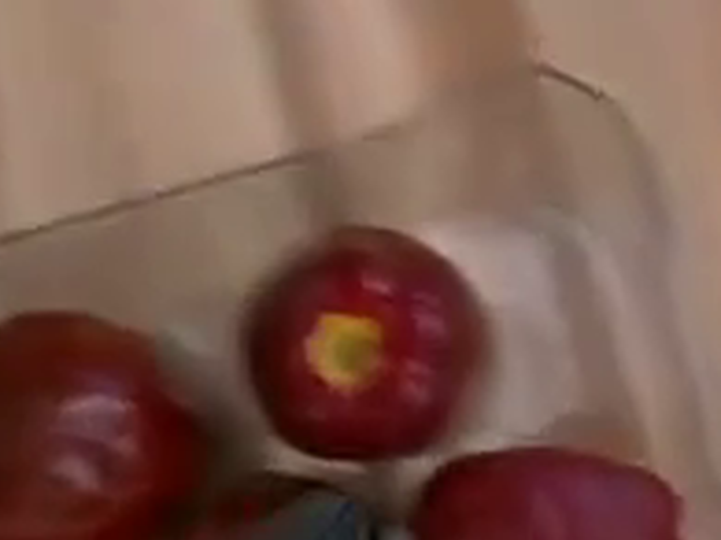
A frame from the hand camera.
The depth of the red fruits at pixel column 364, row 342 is 12.3 in.
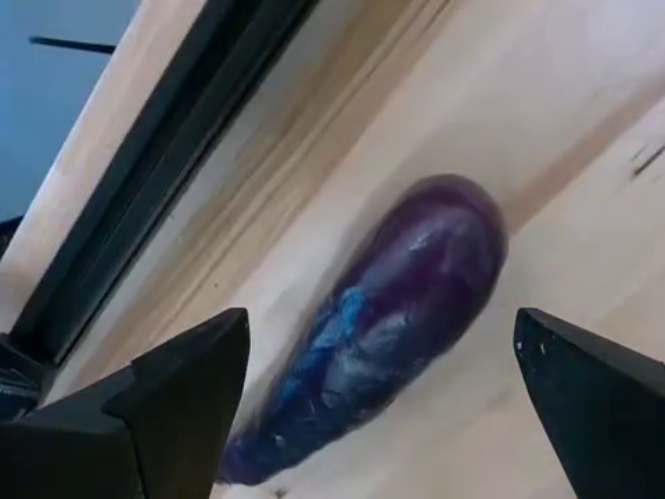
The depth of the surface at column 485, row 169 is 5.6 in.
